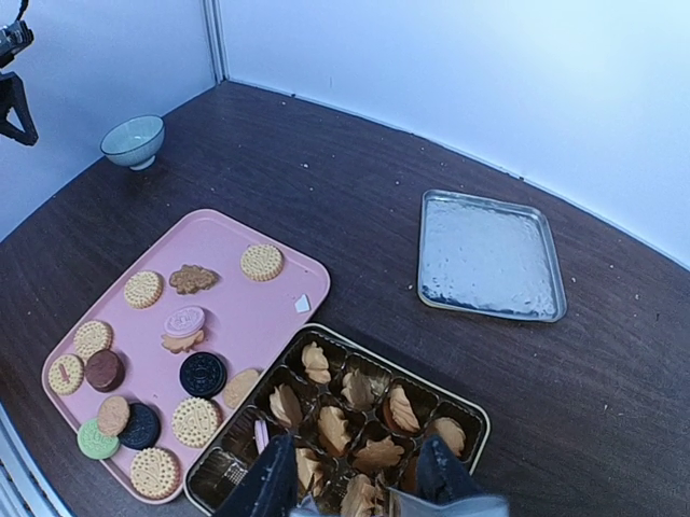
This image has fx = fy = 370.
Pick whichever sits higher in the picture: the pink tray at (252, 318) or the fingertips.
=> The pink tray at (252, 318).
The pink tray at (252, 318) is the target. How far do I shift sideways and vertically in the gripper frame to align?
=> Left 10.3 centimetres; down 11.9 centimetres.
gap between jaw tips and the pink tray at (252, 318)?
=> About 29.2 centimetres.
